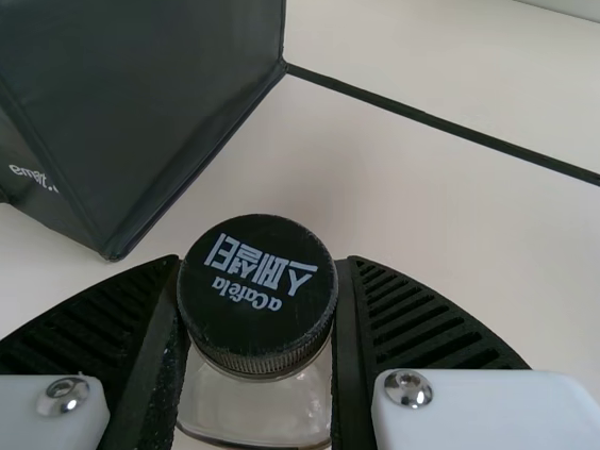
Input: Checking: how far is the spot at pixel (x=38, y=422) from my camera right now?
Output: 0.062 metres
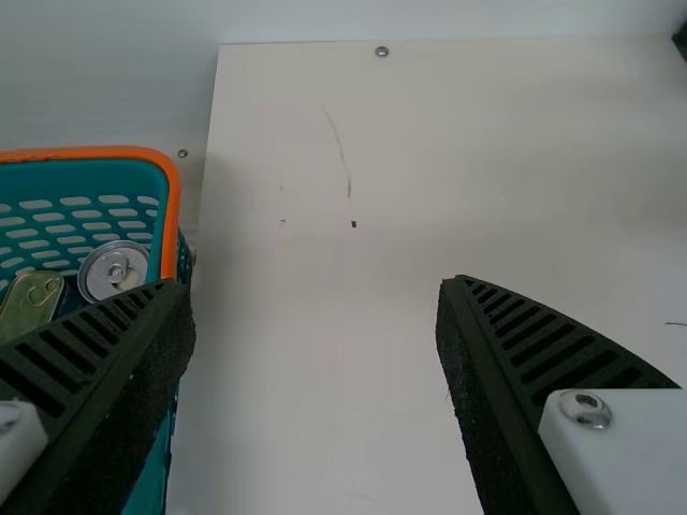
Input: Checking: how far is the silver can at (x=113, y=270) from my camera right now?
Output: 0.313 metres
